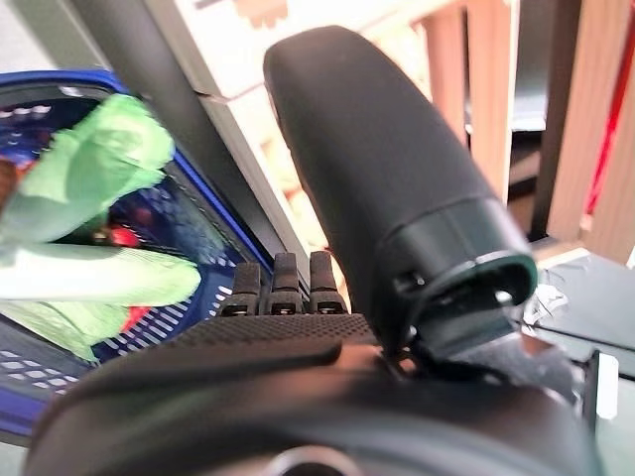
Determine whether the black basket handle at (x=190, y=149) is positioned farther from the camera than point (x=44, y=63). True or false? False.
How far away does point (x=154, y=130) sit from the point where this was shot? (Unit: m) Approximately 0.292 metres.
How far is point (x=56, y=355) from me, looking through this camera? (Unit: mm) It's 406 millimetres away.
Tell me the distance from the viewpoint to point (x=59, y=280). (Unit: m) About 0.390 metres from the camera.
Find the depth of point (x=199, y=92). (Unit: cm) The camera is 31.7 centimetres from point (x=199, y=92).
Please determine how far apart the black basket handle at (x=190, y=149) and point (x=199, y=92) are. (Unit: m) 0.085 metres
